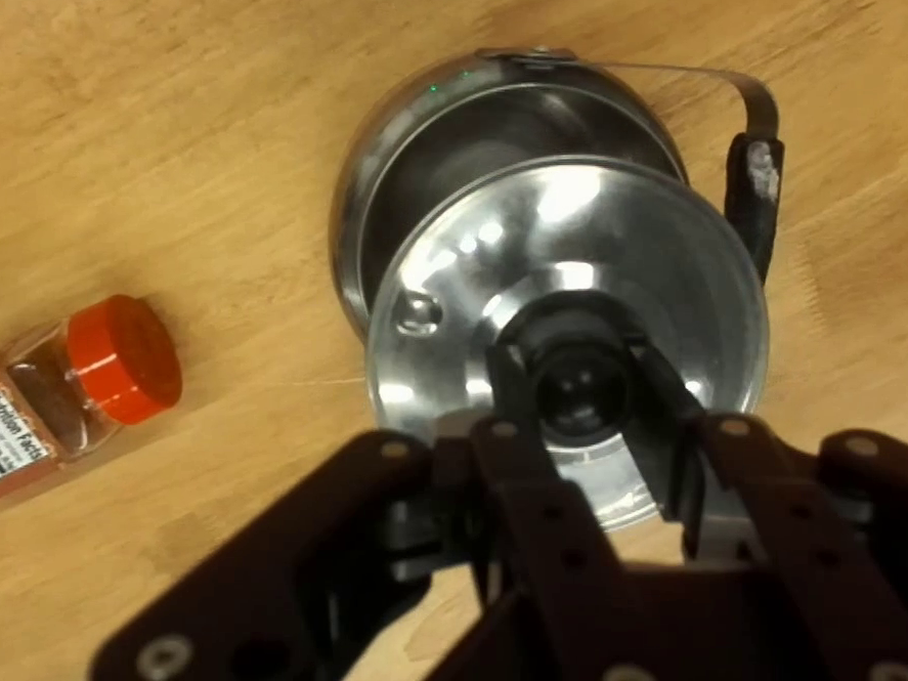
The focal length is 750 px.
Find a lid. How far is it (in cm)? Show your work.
Location: (117, 336)
Endpoints: (97, 305), (152, 414)
Apparent size = √((152 - 97)² + (414 - 305)²) = 122 px
True size ≈ 4.1 cm
Depth = focal length · true size / apparent size = 750 · 4.1 / 122 = 25.2 cm
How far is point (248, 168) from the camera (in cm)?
26.4
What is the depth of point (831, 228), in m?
0.297
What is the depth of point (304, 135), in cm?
26.3
